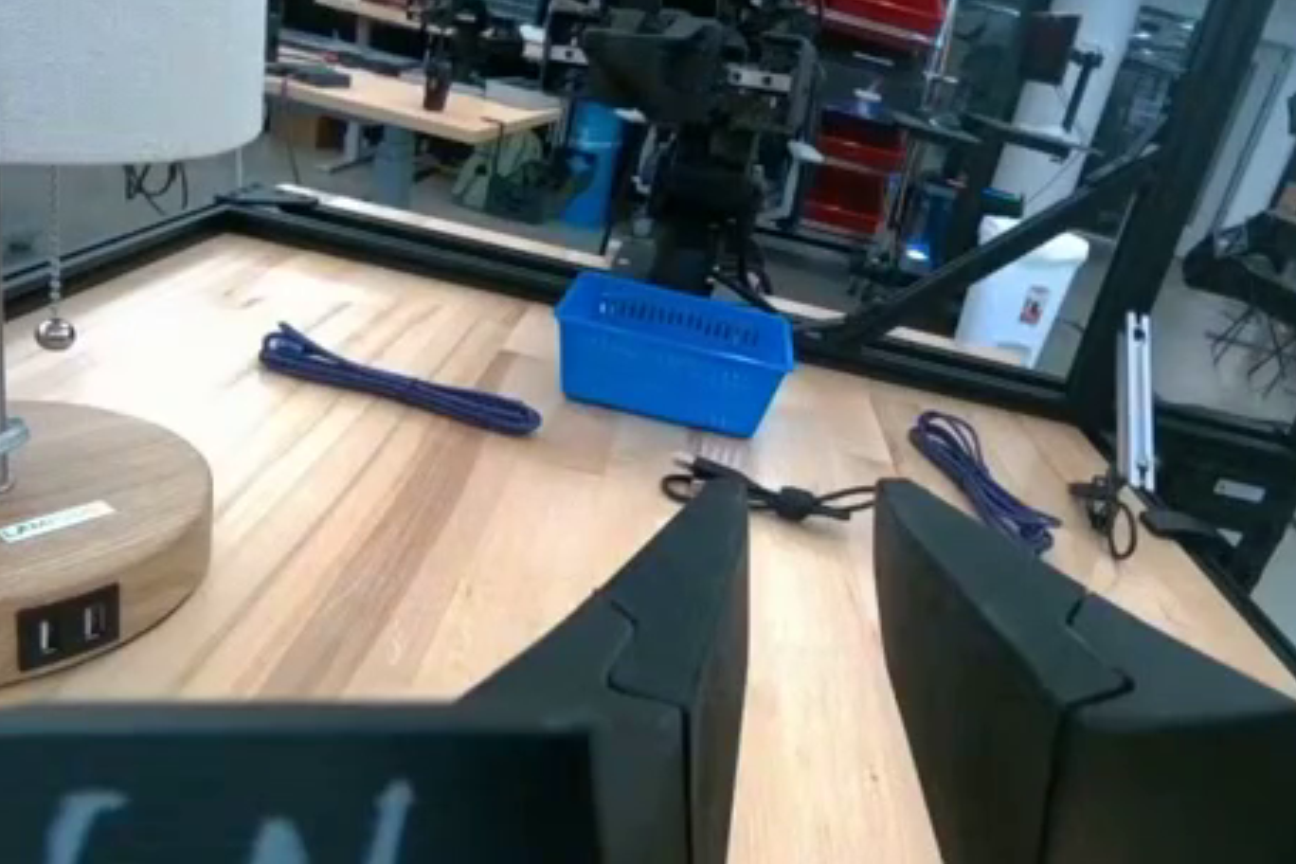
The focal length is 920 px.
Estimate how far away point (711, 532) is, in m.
0.089
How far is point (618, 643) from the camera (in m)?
0.067
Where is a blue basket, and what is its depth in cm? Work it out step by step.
Position in the image: (672, 356)
Edges: (561, 330), (780, 381)
Apparent span = √((780 − 561)² + (381 − 330)²) = 225 px
Real span ≈ 13.8 cm
Depth = focal length × real span / apparent span = 920 × 13.8 / 225 = 56.4 cm
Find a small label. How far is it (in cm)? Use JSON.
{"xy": [89, 513], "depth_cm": 32.4}
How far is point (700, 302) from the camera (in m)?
0.664
